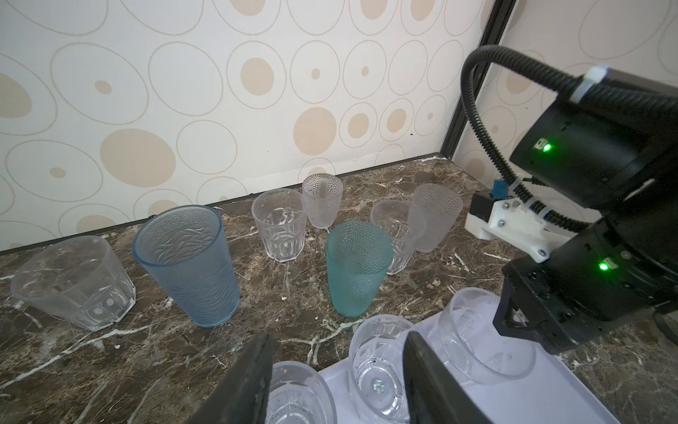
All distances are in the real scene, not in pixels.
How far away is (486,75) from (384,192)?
0.40 metres

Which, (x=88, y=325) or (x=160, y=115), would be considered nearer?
(x=88, y=325)

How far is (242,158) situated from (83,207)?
28.6 cm

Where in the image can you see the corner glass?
(297, 396)

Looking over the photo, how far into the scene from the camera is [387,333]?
0.27 m

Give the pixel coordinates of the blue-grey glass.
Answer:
[187,264]

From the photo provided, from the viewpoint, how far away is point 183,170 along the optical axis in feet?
1.54

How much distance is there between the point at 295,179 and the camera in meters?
0.59

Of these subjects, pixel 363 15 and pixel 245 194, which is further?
pixel 245 194

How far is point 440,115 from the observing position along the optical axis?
672 millimetres

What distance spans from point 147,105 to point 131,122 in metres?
0.04

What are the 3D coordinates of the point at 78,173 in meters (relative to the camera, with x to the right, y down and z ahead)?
(-0.433, -0.060, 0.398)

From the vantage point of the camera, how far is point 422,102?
0.62 meters

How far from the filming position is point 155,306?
337mm

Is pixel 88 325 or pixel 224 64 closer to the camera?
pixel 88 325

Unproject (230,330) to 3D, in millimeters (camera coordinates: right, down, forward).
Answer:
(-143, 149, 319)

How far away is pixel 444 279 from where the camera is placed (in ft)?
1.29

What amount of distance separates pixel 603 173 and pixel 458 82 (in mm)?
620

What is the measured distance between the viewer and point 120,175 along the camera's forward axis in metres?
0.42
